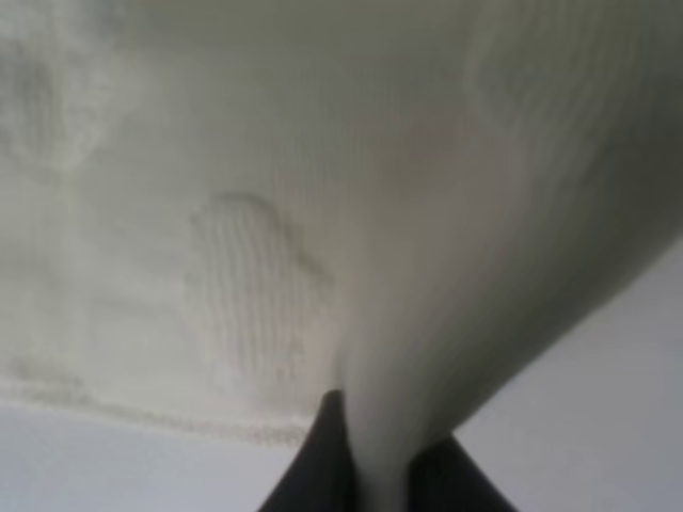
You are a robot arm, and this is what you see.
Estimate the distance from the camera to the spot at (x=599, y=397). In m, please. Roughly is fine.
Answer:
0.12 m.
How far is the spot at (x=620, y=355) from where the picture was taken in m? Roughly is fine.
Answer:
0.12 m.
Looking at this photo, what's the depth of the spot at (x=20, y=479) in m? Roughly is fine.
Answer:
0.14 m.
